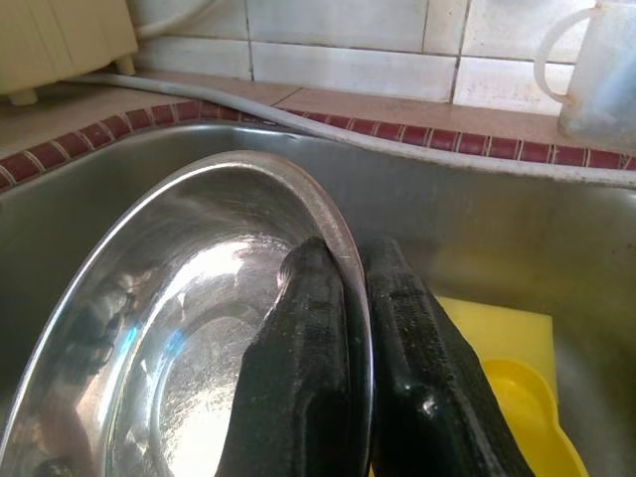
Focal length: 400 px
Q1. Give the depth of the surface at column 417, row 18 relative to the camera. I need it in cm. Use a full sentence.
A1. Looking through the camera, the surface at column 417, row 18 is about 30.5 centimetres away.

Q2. How long would a straight line from the surface at column 130, row 150 to the surface at column 417, row 18 be (cm)? Use a full sentence.
A2. The surface at column 417, row 18 lies at a distance from the surface at column 130, row 150 of about 24.2 centimetres.

Q3. Guess how far the surface at column 168, row 188 is from the lens. I need it in cm. Use a full sentence.
A3. Seen from the camera, the surface at column 168, row 188 lies at a depth of 15.0 centimetres.

Q4. depth of the surface at column 547, row 190
I need it in cm. Use a full sentence.
A4. The camera sees the surface at column 547, row 190 at a depth of 24.0 centimetres.

Q5. What's the distance to the surface at column 257, row 273 from the camera position (cm)? Use a full sentence.
A5. The image puts the surface at column 257, row 273 at a depth of 15.3 centimetres.

Q6. Estimate depth: the surface at column 130, row 150. I need it in cm. Use a full sentence.
A6. The distance between the camera and the surface at column 130, row 150 comes out to 30.5 centimetres.

